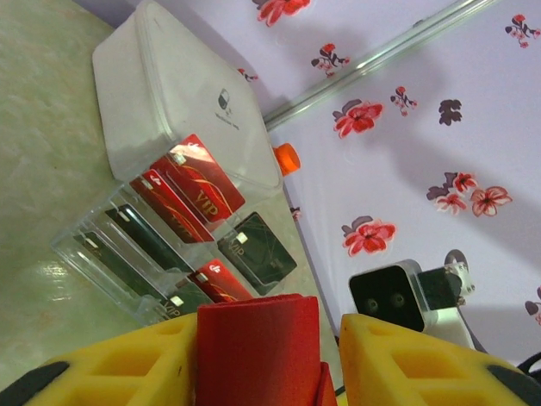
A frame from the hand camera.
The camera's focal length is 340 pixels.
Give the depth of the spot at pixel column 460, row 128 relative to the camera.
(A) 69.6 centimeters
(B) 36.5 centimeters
(A) 69.6 centimeters
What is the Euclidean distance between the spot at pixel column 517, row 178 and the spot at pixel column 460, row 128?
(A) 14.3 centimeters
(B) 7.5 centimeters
(A) 14.3 centimeters
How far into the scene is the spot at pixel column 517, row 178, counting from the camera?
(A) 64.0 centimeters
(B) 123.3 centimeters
(A) 64.0 centimeters
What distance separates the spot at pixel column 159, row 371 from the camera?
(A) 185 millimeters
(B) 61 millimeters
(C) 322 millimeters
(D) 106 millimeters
(B) 61 millimeters
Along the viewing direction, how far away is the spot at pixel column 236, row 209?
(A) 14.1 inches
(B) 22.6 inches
(A) 14.1 inches
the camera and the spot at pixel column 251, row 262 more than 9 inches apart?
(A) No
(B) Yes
(B) Yes
